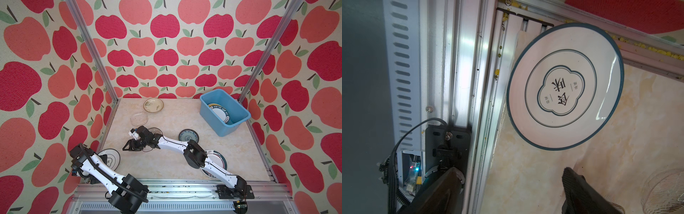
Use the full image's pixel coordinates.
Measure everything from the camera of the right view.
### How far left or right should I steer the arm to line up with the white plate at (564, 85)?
For the white plate at (564, 85): 3.4 inches right.

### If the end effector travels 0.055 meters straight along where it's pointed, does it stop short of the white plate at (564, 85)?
Yes

